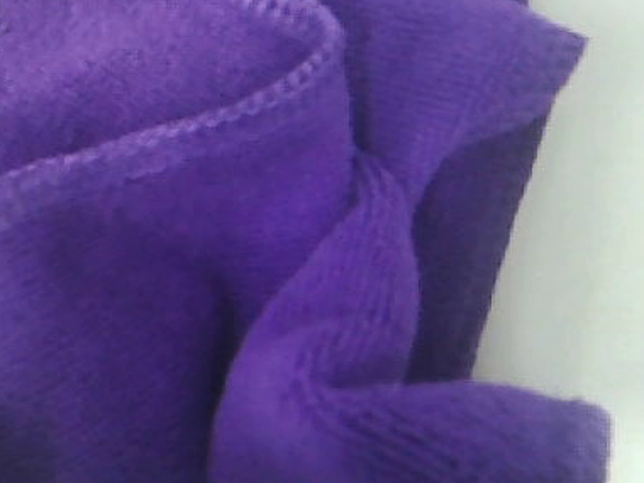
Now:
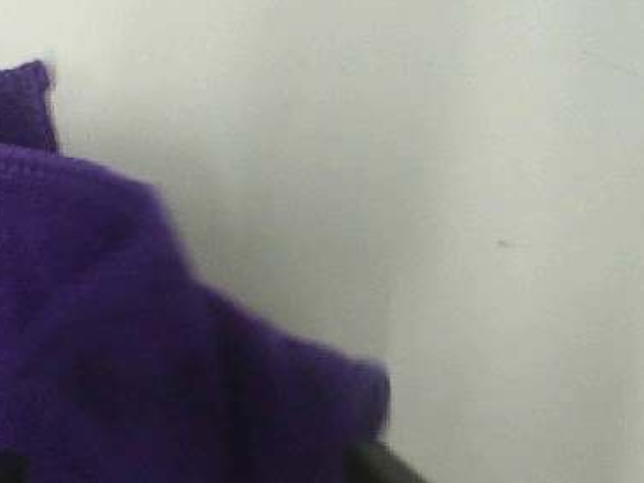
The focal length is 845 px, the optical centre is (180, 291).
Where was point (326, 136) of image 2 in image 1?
out of view
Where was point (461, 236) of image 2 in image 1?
out of view
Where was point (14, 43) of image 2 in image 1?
out of view
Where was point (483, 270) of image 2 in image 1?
out of view
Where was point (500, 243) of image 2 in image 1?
out of view
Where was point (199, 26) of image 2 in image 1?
out of view
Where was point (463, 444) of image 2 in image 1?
out of view
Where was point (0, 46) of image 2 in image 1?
out of view
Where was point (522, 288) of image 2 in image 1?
out of view
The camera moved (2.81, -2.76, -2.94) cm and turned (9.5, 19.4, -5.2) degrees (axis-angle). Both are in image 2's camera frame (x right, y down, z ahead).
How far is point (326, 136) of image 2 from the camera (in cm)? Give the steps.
Same point in image 1: out of view, so can't triangulate
Depth by eye: about 17.8 cm
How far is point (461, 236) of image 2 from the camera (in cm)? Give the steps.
Same point in image 1: out of view, so can't triangulate
Depth by eye: about 18.2 cm
